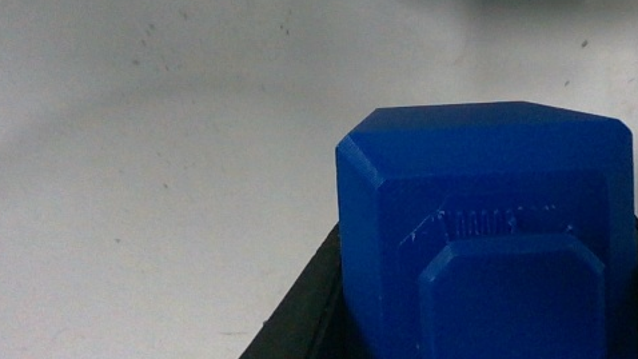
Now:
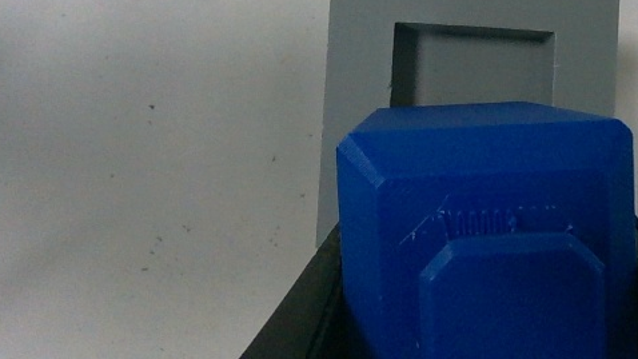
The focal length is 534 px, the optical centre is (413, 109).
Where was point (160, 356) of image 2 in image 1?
[157, 162]
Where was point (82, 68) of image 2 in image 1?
out of view
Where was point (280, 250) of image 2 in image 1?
[291, 37]
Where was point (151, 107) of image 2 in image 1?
out of view
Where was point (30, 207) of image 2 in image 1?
out of view
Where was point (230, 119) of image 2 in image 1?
out of view
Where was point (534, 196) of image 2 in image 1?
on the gripper
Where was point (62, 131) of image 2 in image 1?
out of view
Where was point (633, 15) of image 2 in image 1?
out of view
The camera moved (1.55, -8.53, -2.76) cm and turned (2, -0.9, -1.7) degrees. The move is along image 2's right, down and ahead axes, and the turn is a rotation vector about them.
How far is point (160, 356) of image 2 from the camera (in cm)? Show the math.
Same point in image 1: (157, 162)
Lens distortion: small
Without the rotation = (157, 162) rotated by (-2, 0.9, 1.7) degrees = (165, 173)
Disparity in y = 173 − 356 = -183 px
Pixels from centre = 173 − 109 = 64 px
Depth = (focal length × move down − pixels from centre × move ahead) ÷ disparity = (534 × (-8.53) − 64 × (-2.76)) ÷ (-183) = (-4555.02 − (-176.64)) ÷ (-183) = -4378.38 ÷ (-183) = 23.9 cm
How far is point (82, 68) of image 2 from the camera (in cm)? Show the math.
Same point in image 1: out of view, so can't triangulate
Depth ≈ 23.5 cm
